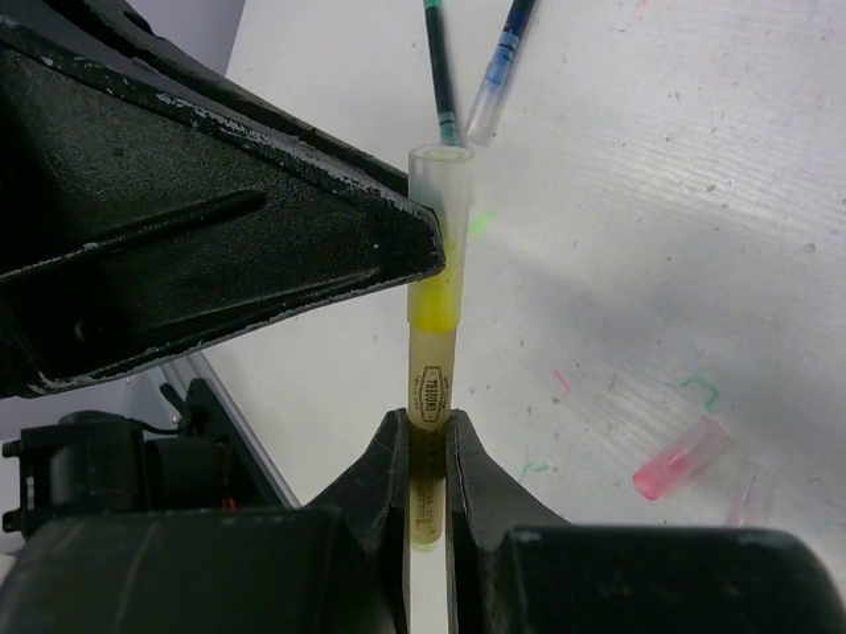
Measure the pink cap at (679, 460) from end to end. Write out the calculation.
True span ≈ 4.2 cm
Edges: (641, 492), (721, 427)
Span in pixels = √((721 - 641)² + (492 - 427)²) = 103 px
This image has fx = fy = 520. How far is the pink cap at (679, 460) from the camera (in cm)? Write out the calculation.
Depth = focal length × true span / span in pixels = 520 × 4.2 / 103 = 21.2 cm
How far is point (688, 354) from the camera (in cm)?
20.4
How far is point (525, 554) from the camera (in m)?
0.033
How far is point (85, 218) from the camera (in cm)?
9.4
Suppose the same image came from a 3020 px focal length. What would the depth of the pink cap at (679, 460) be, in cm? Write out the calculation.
Depth = focal length × true span / span in pixels = 3020 × 4.2 / 103 = 123.1 cm
